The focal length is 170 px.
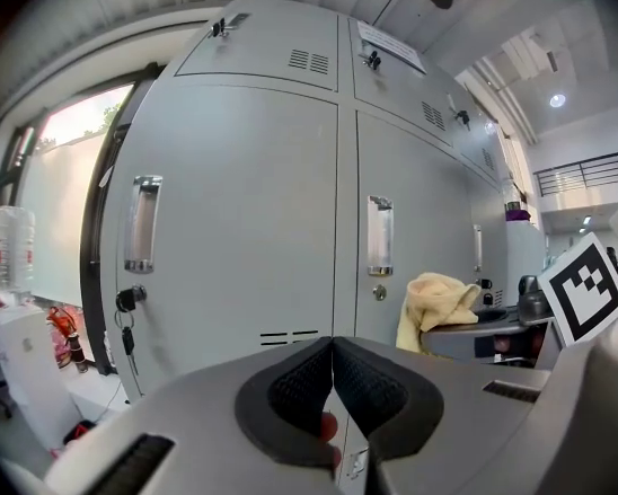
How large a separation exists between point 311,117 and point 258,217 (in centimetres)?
15.7

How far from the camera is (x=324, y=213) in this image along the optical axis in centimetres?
20.0

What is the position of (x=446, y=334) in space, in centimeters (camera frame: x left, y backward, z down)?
(-12.2, -11.4, 7.9)

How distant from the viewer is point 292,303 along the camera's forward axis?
0.18m

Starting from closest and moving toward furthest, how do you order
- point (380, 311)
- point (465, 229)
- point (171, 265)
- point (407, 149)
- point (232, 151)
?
1. point (171, 265)
2. point (232, 151)
3. point (380, 311)
4. point (407, 149)
5. point (465, 229)

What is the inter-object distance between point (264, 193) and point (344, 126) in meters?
0.15

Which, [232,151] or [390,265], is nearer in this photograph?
[232,151]

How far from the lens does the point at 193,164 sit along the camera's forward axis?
16.8cm

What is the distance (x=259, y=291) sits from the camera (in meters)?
0.18

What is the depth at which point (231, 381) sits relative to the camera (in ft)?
0.19

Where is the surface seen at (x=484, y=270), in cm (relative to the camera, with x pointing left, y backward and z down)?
(-41.6, -28.3, 5.0)

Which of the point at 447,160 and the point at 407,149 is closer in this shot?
the point at 407,149

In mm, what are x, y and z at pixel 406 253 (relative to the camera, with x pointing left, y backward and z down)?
(-142, -225, 7)

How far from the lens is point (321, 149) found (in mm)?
204

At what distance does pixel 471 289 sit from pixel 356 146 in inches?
8.93

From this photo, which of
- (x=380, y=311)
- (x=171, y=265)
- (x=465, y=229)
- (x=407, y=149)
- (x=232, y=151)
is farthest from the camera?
(x=465, y=229)

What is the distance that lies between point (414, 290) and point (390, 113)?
0.30m

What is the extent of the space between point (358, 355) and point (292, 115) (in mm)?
267

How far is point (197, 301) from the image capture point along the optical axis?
162 mm

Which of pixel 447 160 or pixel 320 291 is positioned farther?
pixel 447 160

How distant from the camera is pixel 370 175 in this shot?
21.9 centimetres

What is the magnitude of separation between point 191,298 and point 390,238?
255 mm

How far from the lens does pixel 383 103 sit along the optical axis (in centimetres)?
23.9
